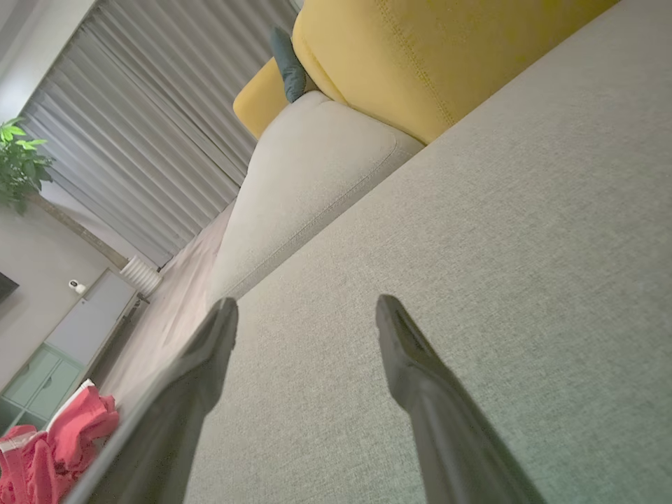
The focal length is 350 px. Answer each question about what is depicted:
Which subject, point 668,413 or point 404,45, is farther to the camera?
point 404,45

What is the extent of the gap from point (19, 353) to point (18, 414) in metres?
0.685

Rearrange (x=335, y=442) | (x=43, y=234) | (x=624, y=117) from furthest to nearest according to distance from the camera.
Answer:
(x=43, y=234)
(x=624, y=117)
(x=335, y=442)

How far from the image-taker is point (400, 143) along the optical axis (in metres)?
0.655

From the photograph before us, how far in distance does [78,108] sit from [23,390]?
287.2cm

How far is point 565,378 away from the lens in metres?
0.155

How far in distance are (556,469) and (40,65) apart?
4493 millimetres

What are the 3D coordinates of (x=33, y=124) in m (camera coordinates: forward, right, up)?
(3.320, -3.126, 1.336)

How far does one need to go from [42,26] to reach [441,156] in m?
4.233

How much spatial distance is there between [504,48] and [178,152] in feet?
12.436

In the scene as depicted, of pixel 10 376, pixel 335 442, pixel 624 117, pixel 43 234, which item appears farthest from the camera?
pixel 43 234

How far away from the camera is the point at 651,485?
0.117 metres

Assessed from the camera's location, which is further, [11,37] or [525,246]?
[11,37]

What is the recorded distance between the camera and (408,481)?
163 mm

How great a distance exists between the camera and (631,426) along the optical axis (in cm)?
13.1

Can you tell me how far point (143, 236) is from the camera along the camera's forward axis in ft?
13.065

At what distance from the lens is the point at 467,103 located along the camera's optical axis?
545 mm

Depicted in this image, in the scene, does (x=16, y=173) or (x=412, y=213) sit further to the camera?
(x=16, y=173)

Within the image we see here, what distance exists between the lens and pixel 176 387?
2.77 inches

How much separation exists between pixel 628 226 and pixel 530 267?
4.8cm

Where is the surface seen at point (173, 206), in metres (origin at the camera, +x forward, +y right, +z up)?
(3.890, -1.881, 0.528)

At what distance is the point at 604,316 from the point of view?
0.163m

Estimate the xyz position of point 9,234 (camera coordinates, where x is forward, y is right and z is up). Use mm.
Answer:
(2682, -2817, 163)
